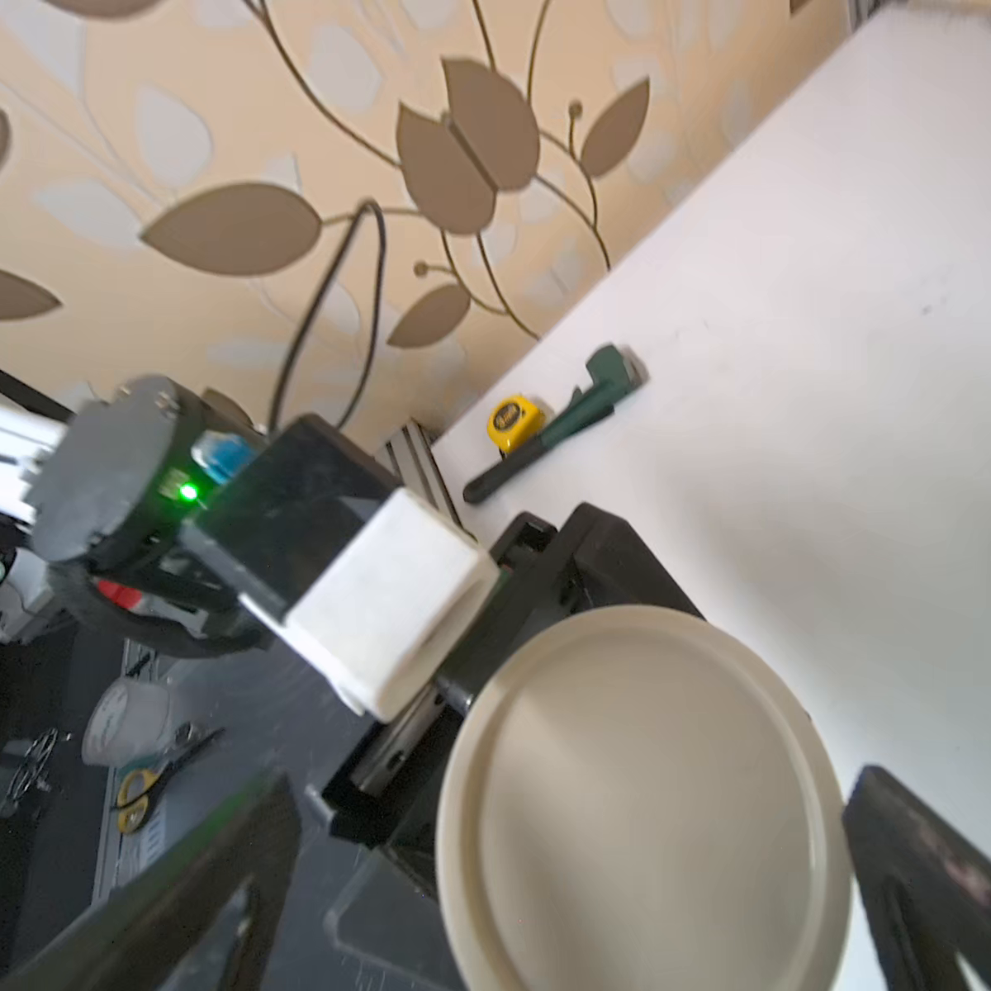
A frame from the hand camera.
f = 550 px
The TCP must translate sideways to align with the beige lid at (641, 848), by 1.5 cm right.
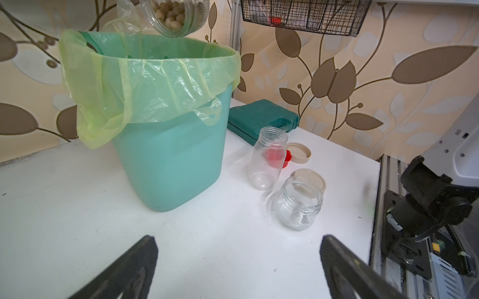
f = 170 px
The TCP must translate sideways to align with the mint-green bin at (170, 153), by 10.2 cm left.
